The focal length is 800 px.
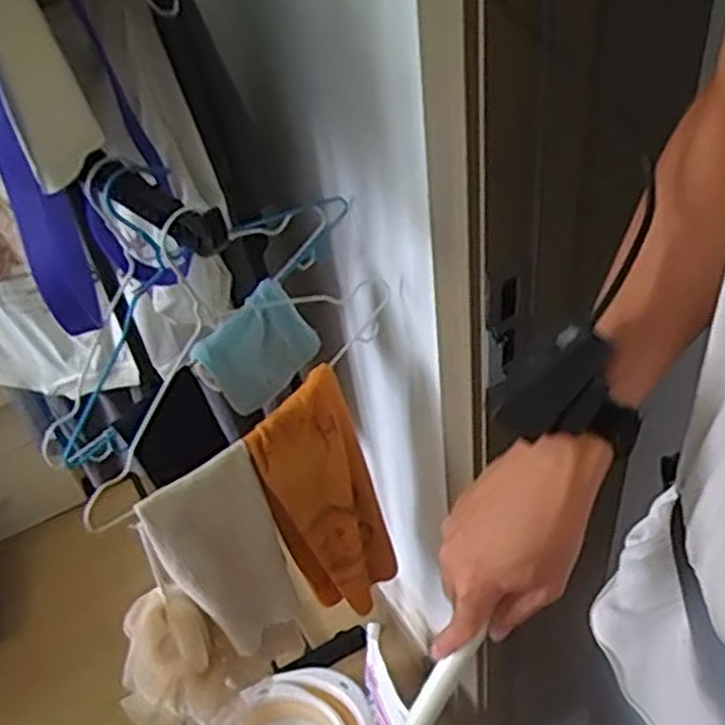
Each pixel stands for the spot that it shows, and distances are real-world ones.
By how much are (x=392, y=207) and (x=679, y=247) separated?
0.393 meters

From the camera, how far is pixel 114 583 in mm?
1567

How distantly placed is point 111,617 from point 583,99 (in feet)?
4.388

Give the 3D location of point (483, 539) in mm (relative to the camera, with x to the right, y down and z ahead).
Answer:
(72, 106, 461)

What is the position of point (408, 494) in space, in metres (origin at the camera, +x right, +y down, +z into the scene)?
(0.066, 0.192, 1.129)

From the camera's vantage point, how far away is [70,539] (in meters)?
1.626

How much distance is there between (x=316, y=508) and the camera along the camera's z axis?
90.3 centimetres

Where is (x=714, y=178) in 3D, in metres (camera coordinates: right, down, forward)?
(0.190, -0.097, 0.443)

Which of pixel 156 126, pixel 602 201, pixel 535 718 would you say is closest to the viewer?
pixel 602 201

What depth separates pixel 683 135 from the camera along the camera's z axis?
465 millimetres

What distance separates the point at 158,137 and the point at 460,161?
36.8 cm

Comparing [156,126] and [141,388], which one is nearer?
[156,126]

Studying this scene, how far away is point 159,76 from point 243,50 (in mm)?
107

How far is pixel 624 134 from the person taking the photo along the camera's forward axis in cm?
65.5

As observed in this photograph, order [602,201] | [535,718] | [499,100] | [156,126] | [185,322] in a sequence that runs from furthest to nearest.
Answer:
[535,718]
[185,322]
[156,126]
[602,201]
[499,100]

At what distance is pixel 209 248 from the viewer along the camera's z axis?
25.34 inches

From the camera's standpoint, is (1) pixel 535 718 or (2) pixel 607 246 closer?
(2) pixel 607 246

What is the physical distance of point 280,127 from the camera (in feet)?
3.102

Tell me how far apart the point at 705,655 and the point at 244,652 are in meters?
0.540

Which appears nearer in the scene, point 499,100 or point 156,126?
point 499,100

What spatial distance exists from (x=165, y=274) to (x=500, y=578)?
1.686 feet

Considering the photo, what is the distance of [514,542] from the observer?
0.448 metres

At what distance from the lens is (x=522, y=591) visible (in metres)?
0.467
